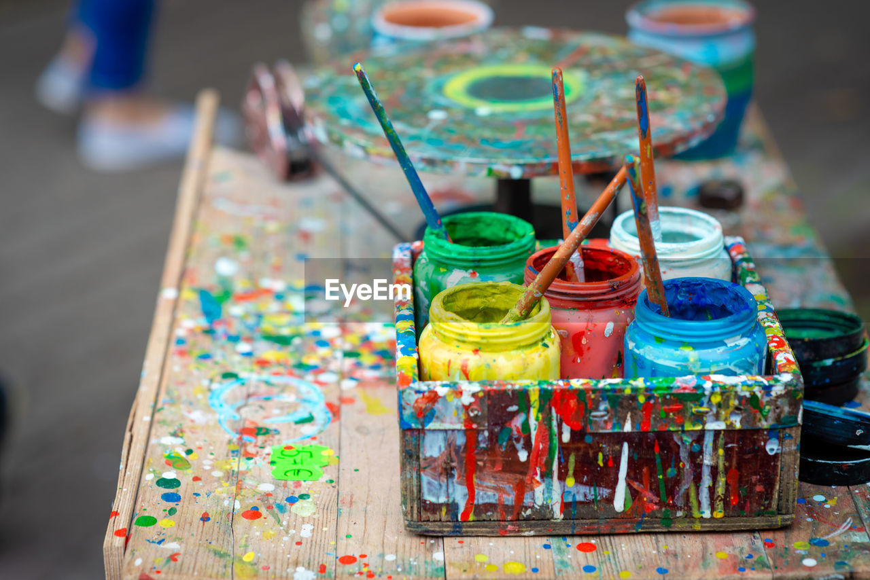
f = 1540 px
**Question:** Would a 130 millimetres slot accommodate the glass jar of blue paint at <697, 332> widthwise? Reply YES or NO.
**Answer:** YES

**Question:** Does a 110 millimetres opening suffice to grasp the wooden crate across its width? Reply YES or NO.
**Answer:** NO

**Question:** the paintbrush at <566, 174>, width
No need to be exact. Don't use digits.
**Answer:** nine millimetres

